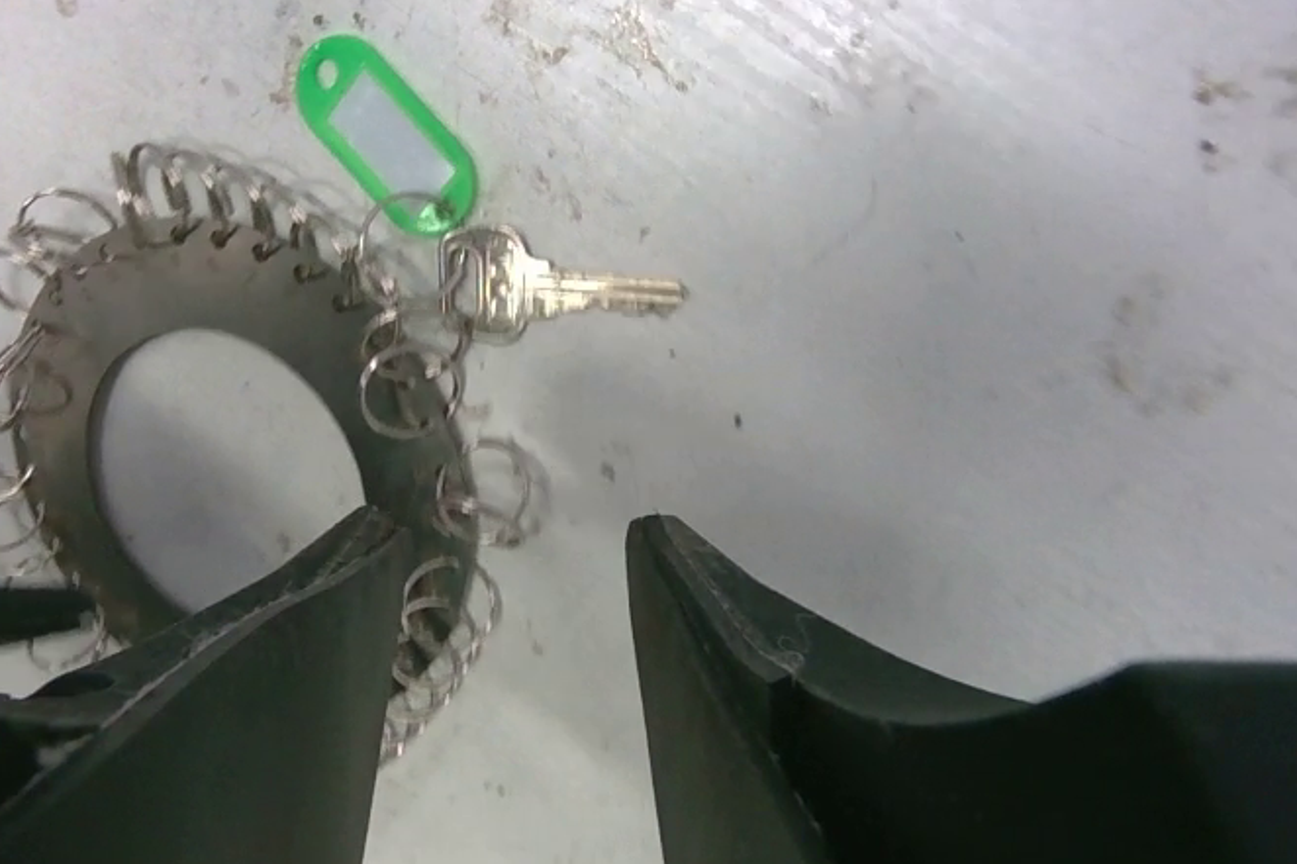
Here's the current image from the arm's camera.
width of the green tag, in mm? 22mm
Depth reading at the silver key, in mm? 180mm
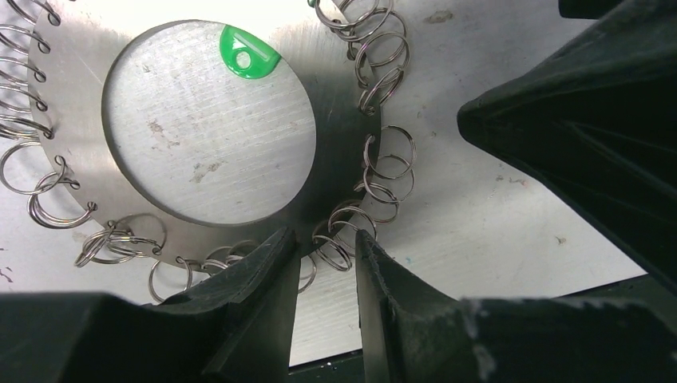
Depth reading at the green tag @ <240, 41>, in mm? 130mm
